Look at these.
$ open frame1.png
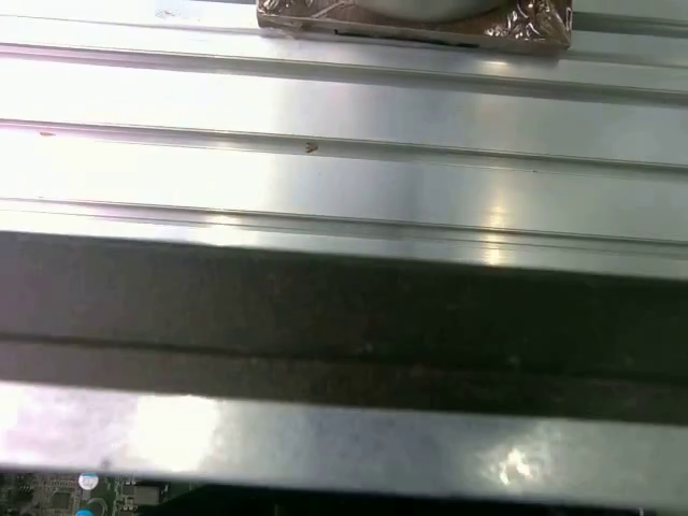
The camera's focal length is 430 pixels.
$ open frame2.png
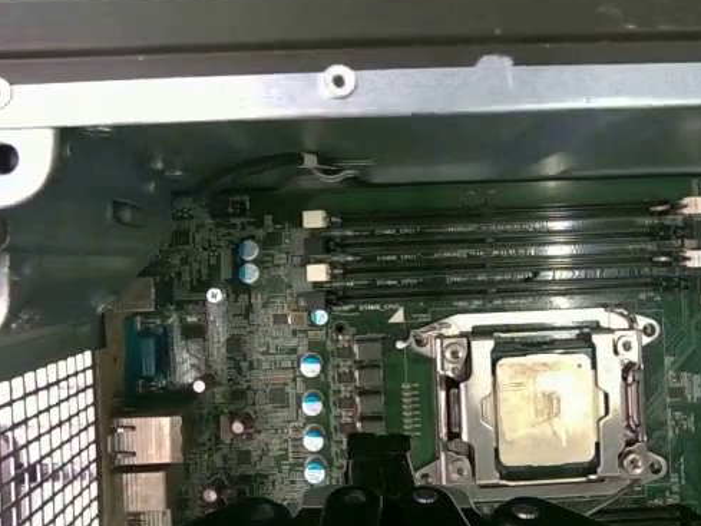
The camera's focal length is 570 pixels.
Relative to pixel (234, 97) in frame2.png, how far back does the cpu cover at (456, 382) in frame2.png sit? About 0.147 metres
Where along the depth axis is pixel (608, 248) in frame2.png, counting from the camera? About 0.233 metres
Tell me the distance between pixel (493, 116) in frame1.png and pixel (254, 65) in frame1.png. About 0.126 metres
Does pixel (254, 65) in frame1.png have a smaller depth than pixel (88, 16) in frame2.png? No
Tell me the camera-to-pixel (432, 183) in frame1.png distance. About 0.219 metres
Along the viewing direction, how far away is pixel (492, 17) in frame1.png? About 0.210 metres
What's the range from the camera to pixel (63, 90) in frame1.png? About 0.214 metres
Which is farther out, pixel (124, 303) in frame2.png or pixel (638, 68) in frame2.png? Pixel (124, 303) in frame2.png
